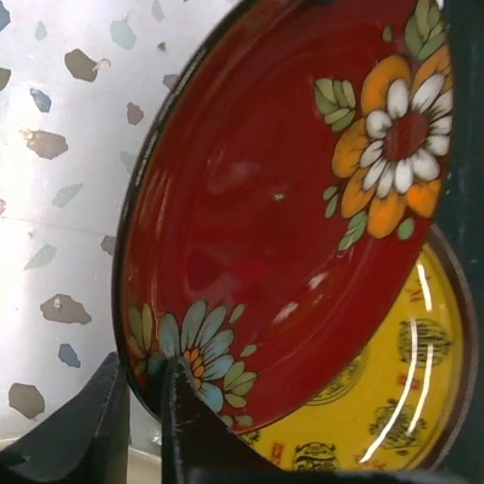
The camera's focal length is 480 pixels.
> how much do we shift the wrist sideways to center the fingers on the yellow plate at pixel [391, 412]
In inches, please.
right by 4.2
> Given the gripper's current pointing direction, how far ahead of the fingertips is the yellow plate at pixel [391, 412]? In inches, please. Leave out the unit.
0.7
